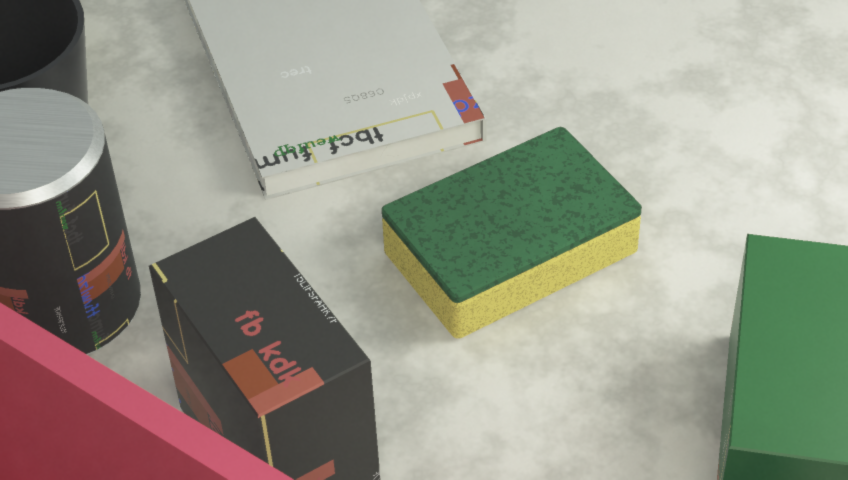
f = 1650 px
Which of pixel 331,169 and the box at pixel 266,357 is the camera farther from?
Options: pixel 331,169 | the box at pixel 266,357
pixel 331,169
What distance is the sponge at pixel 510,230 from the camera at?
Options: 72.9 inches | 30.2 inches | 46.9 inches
30.2 inches
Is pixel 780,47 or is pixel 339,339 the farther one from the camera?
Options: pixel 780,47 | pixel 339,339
pixel 780,47
